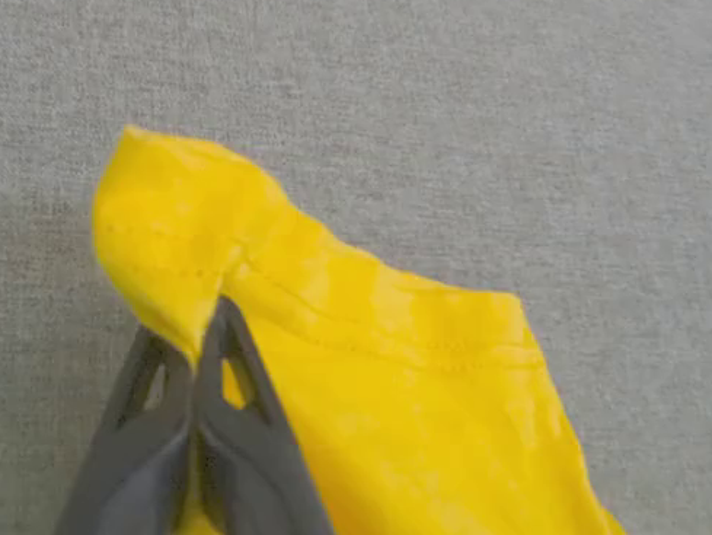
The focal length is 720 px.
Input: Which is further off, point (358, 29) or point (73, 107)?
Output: point (358, 29)
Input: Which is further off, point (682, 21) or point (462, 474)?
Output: point (682, 21)
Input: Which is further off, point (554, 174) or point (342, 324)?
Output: point (554, 174)
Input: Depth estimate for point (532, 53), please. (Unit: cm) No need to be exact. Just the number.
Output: 21
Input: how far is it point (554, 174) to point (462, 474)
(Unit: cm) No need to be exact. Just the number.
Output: 8
